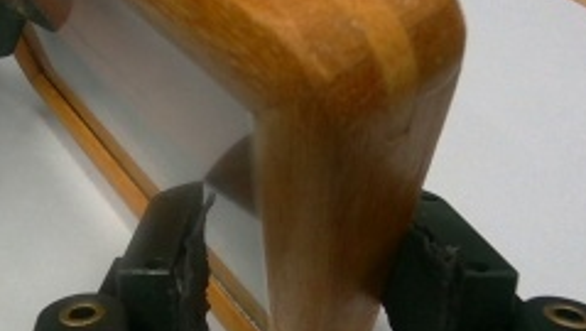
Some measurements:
[INFO] sensor-to-point at (268,33) distance: 0.056 m
[INFO] lens-to-point at (62,253) distance: 0.172 m
[INFO] the point at (67,216) or the point at (354,182) farther away: the point at (67,216)
[INFO] 3D distance between the point at (8,199) and the point at (91,138): 0.038 m
[INFO] spatial distance the point at (310,231) to the point at (67,216): 0.142 m
[INFO] lens-to-point at (8,199) distance: 0.184 m
[INFO] additional distance the point at (91,138) beyond the point at (310,231): 0.121 m
[INFO] the point at (62,253) → the point at (354,182) length: 0.140 m
